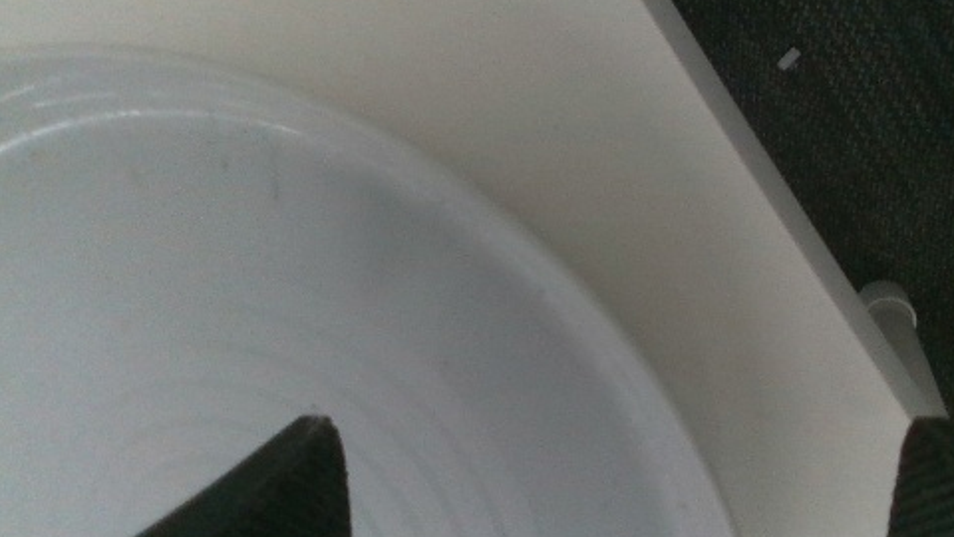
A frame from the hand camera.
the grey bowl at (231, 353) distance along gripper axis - 4.1 cm
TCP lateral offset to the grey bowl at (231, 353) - left 6.6 cm
